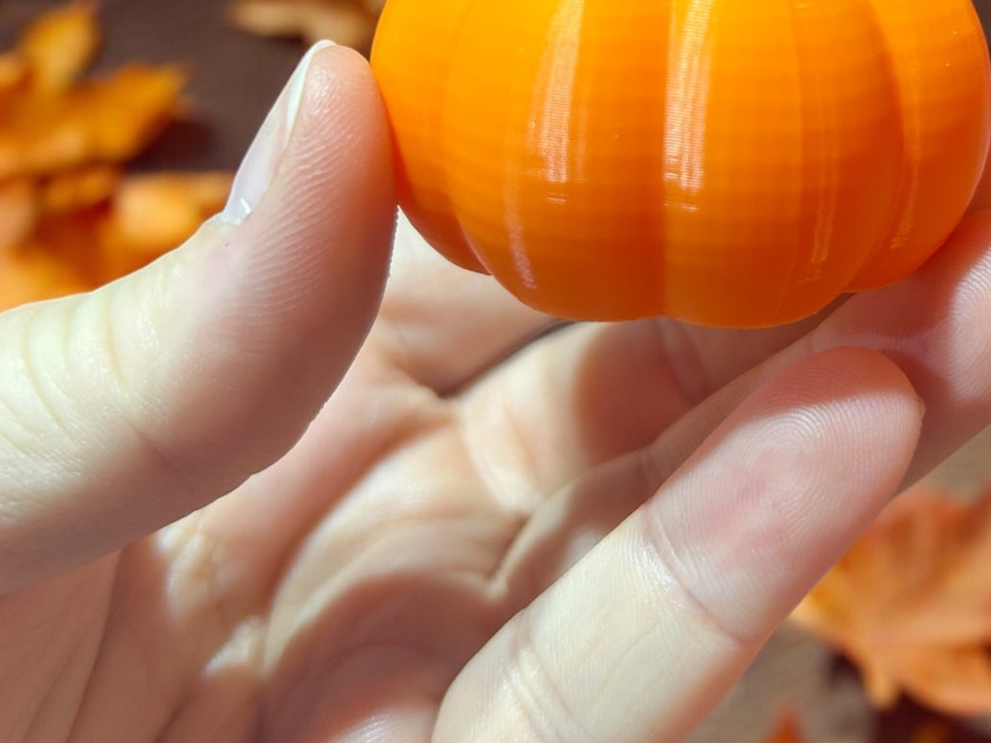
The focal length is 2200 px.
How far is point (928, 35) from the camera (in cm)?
17.2
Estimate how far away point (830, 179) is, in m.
0.167
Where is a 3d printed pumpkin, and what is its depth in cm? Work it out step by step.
Pixel: (687, 62)
Endpoints: (377, 42), (989, 87)
Size in pixels = sqrt((989 - 377)^2 + (87 - 42)^2) = 614 px
Actual size: about 4.7 cm
Distance from the camera = focal length * actual size / size in pixels = 2200 * 4.7 / 614 = 16.8 cm
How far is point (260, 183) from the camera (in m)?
0.168
